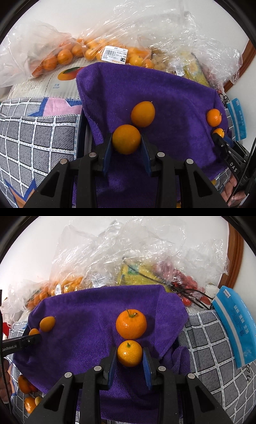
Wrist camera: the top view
The purple towel @ column 160, row 89 sits deeper in the scene than the spot at pixel column 125, row 168, by 0.070 meters.
Between the spot at pixel column 79, row 144 and the oval orange fruit @ column 143, row 114, the one closer to the camera is the spot at pixel column 79, row 144.
The actual distance between the purple towel @ column 160, row 89 and the oval orange fruit @ column 143, row 114 is close to 0.087 meters.
As the crow flies, the spot at pixel column 79, row 144 to the round orange fruit @ column 126, row 145 is 0.050 meters.
The spot at pixel column 195, row 102 and the spot at pixel column 148, row 118 sit about 0.157 meters from each other.
The camera depth at the spot at pixel column 195, row 102 is 0.193 meters.
